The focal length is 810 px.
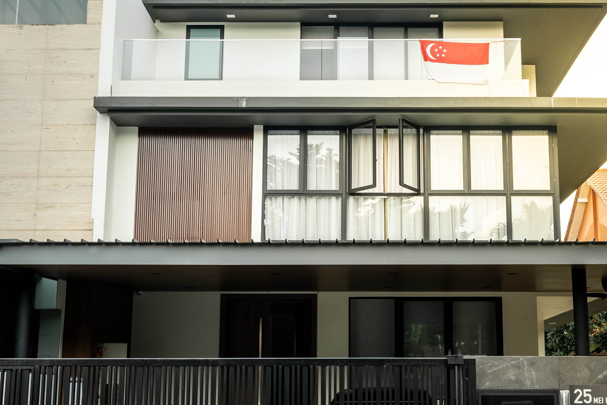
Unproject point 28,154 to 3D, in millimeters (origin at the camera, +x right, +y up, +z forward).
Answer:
(-4691, 825, 14189)

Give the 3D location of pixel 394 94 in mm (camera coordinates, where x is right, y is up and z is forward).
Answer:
(1723, 2033, 15012)

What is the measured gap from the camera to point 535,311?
623 inches

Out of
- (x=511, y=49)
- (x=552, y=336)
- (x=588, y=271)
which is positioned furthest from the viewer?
(x=552, y=336)

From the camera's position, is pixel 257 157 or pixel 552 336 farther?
pixel 552 336

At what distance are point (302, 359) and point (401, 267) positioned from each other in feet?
16.0

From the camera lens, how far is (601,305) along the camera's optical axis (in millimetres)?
20058

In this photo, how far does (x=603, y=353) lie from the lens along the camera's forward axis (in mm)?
30656

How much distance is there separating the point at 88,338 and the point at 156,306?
232cm

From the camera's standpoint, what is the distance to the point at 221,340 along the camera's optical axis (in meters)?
16.2

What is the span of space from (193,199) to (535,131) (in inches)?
253

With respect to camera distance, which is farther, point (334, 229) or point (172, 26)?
point (172, 26)

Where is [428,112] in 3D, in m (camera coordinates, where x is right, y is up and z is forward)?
(2.25, 1.61, 14.26)

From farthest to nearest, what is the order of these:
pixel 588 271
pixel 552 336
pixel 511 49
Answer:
pixel 552 336 → pixel 511 49 → pixel 588 271

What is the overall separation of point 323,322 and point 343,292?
715 mm

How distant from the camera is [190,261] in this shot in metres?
11.7

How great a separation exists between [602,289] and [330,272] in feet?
18.3

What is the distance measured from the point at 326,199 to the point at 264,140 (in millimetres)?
1651

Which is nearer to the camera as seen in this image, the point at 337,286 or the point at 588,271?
the point at 588,271

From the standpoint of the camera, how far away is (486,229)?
14.1 meters

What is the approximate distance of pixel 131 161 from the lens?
15.2 m

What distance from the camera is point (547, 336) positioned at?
32056 millimetres

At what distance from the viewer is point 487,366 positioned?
738 centimetres
